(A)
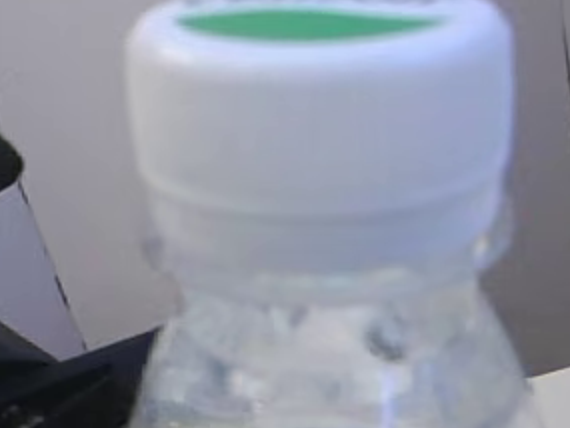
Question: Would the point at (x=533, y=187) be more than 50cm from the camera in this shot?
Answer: Yes

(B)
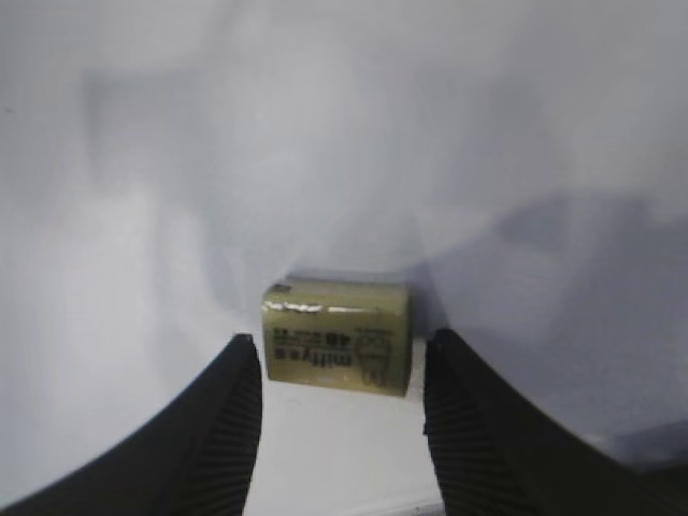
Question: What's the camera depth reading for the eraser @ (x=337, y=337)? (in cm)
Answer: The eraser @ (x=337, y=337) is at a depth of 11cm.

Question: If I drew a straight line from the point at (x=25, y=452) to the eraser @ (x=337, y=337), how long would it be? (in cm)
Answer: The real-world distance between the point at (x=25, y=452) and the eraser @ (x=337, y=337) is approximately 13cm.

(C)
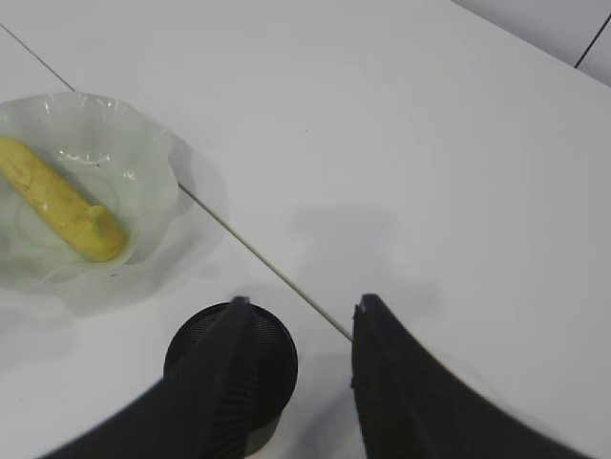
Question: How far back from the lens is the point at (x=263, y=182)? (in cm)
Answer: From the viewpoint of this photo, the point at (x=263, y=182) is 50cm away.

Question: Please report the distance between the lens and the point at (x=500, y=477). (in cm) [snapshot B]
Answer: In camera coordinates, the point at (x=500, y=477) has a depth of 7cm.

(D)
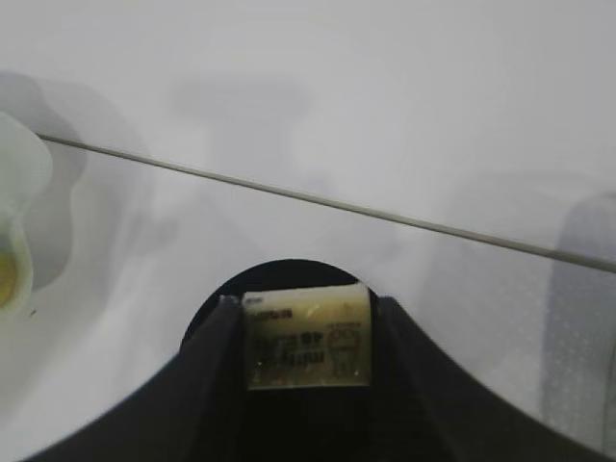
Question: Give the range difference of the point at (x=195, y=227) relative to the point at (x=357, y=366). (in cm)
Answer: Along the optical axis, the point at (x=195, y=227) is offset behind the point at (x=357, y=366) by 19cm.

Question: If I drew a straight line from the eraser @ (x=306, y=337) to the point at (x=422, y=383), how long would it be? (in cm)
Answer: Taking depth into account, the eraser @ (x=306, y=337) and the point at (x=422, y=383) are 4cm apart.

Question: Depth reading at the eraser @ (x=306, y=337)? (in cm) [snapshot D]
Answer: The camera sees the eraser @ (x=306, y=337) at a depth of 11cm.

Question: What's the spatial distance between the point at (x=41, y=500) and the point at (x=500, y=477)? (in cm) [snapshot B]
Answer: Taking depth into account, the point at (x=41, y=500) and the point at (x=500, y=477) are 6cm apart.

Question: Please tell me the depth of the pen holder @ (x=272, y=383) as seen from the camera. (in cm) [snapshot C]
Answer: The distance between the lens and the pen holder @ (x=272, y=383) is 28cm.

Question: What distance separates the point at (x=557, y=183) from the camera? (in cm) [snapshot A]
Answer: The point at (x=557, y=183) lies at roughly 113cm from the camera.

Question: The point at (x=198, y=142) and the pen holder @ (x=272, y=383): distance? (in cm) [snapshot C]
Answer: The direct distance between the point at (x=198, y=142) and the pen holder @ (x=272, y=383) works out to 31cm.

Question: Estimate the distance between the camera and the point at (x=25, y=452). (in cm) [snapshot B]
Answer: Along the camera's viewing axis, the point at (x=25, y=452) is 17cm out.

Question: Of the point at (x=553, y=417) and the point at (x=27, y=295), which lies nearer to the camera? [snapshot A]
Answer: Of the point at (x=553, y=417) and the point at (x=27, y=295), the one in front from the camera's view is the point at (x=553, y=417).

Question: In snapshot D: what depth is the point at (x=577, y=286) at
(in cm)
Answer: In camera coordinates, the point at (x=577, y=286) has a depth of 28cm.

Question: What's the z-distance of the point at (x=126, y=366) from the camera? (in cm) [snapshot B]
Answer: Looking through the camera, the point at (x=126, y=366) is about 15cm away.

